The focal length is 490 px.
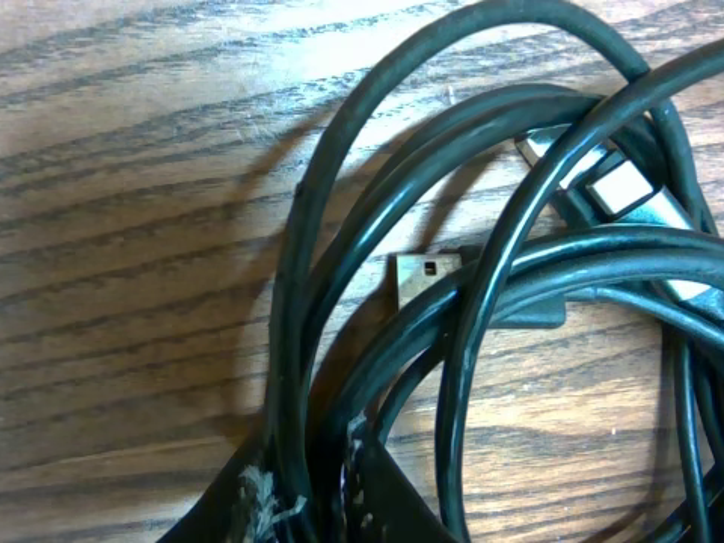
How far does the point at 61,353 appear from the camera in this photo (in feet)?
0.27

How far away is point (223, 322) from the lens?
3.53 inches

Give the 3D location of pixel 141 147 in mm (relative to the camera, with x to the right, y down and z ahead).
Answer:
(-39, -22, 82)

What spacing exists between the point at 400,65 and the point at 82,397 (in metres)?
0.08

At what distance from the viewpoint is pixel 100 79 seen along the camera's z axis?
79mm

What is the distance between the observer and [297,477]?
0.08 m

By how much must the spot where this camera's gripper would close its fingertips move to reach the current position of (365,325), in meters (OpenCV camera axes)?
(0.010, -0.023, 0.002)

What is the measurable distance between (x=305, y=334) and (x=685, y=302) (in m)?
0.08

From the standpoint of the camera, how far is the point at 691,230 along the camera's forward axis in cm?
9.5

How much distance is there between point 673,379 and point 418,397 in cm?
6.1

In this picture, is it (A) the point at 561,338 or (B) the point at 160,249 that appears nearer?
(B) the point at 160,249

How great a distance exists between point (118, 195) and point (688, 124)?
0.380ft

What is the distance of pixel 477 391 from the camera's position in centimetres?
10.5

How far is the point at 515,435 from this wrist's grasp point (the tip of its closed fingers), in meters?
0.04

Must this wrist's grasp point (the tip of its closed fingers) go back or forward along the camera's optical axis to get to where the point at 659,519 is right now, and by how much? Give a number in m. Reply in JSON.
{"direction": "forward", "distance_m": 0.028}

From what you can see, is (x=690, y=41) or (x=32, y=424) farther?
(x=690, y=41)

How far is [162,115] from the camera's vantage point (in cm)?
8.2

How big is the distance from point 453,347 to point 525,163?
41 millimetres

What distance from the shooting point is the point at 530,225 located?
86mm

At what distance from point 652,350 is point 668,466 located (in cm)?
3.0

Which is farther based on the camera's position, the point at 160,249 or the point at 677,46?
the point at 677,46

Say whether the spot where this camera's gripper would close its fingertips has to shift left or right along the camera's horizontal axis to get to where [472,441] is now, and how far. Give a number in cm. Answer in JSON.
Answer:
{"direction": "right", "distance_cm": 3.3}

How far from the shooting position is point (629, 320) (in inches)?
4.43

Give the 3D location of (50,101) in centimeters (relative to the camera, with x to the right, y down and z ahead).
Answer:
(-5.2, -2.9, 7.8)

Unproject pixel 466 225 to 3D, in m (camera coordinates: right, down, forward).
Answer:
(0.020, -0.009, 0.099)
